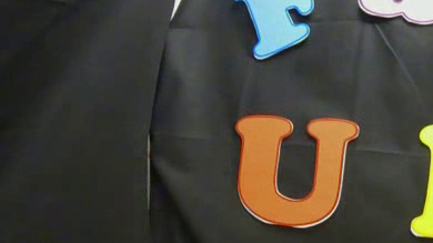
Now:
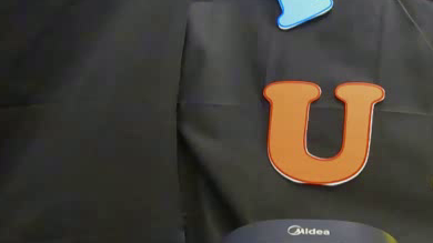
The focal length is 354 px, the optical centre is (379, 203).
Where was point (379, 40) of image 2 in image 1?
[355, 71]
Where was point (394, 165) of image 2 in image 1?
[368, 208]
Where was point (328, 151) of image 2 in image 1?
[298, 191]
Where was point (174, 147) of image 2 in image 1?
[148, 178]
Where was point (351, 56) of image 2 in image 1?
[326, 88]
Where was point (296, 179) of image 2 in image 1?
[266, 219]
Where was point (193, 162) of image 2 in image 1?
[166, 195]
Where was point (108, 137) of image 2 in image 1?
[78, 166]
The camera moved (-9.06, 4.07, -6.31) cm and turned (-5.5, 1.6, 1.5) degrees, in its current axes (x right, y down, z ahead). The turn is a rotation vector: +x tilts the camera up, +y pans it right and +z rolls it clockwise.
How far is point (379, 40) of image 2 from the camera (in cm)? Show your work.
In image 1: (355, 71)
Lens distortion: too large to triangulate
Depth by eye ≈ 83.4 cm
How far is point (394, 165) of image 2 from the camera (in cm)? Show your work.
In image 1: (368, 208)
Lens distortion: too large to triangulate
Depth by eye ≈ 88.2 cm
